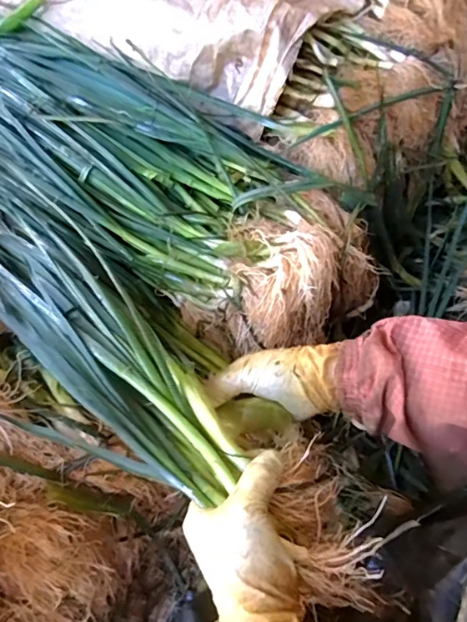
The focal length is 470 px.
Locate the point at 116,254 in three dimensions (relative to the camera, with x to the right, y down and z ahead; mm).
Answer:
(-139, -65, 557)

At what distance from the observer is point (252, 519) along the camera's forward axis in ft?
0.984

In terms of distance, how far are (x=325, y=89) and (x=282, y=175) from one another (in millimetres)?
115

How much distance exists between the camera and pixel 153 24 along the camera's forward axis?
1.866ft

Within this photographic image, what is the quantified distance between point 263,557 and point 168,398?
0.140 metres

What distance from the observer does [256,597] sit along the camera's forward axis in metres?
0.276

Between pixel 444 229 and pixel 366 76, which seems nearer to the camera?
pixel 366 76

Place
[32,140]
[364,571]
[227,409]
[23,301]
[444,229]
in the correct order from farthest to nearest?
[444,229], [32,140], [23,301], [227,409], [364,571]

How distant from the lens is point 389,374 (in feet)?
1.169

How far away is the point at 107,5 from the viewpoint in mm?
585

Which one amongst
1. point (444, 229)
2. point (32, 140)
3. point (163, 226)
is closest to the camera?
point (163, 226)

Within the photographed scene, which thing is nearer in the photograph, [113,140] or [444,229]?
[113,140]

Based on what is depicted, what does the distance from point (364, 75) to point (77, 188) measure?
14.22 inches

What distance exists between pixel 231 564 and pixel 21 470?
8.85 inches

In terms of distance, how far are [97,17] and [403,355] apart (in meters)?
0.542

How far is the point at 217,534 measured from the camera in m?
0.308

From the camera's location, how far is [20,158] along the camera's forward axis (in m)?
0.609

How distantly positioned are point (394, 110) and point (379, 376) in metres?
0.385

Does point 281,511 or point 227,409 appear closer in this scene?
point 281,511

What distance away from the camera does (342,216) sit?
1.833ft

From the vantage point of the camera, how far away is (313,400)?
1.340ft

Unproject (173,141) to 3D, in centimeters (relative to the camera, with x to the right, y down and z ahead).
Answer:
(-7.2, -19.9, 57.0)

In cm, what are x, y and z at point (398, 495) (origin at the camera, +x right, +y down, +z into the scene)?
(22.2, 25.1, 63.3)
